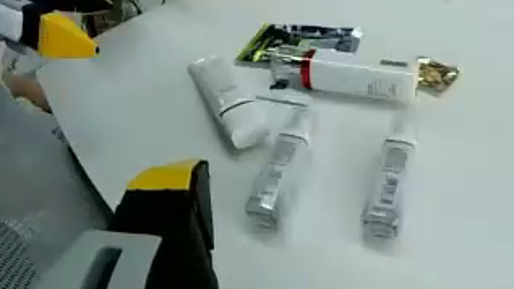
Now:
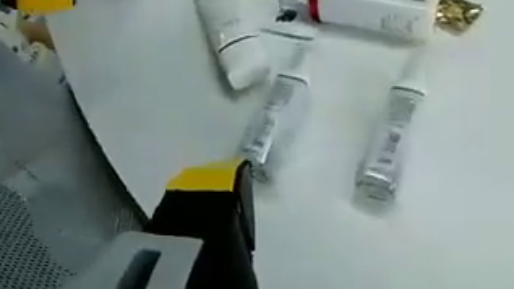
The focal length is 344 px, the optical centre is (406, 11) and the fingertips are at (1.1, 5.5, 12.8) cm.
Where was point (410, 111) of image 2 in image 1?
[404, 160]
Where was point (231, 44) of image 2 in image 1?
[230, 108]
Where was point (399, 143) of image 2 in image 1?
[398, 187]
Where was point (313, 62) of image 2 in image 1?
[309, 124]
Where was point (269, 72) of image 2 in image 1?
[269, 133]
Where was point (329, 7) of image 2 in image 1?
[320, 75]
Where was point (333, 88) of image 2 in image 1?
[329, 146]
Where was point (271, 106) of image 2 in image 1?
[277, 161]
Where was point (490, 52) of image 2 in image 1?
[469, 108]
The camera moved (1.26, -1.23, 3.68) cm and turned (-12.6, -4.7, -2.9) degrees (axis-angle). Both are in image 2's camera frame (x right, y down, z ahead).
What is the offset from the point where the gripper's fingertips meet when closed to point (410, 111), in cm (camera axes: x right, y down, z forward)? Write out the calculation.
Match in image 1: (404, 160)
Lens distortion: too large to triangulate
Estimated depth ≈ 24.0 cm
Right of the camera ≈ 0.3 cm
Down from the camera ≈ 7.3 cm
Offset = (right, down, depth) − fingertips = (0.3, 7.3, 24.0) − (1.1, 5.5, 12.8) = (-0.8, 1.8, 11.2) cm
Between the fingers? no
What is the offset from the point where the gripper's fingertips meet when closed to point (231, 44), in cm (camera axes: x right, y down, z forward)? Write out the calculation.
Match in image 1: (230, 108)
Lens distortion: too large to triangulate
Estimated depth ≈ 28.0 cm
Right of the camera ≈ -15.8 cm
Down from the camera ≈ 3.0 cm
Offset = (right, down, depth) − fingertips = (-15.8, 3.0, 28.0) − (1.1, 5.5, 12.8) = (-16.9, -2.5, 15.2) cm
Between the fingers? no
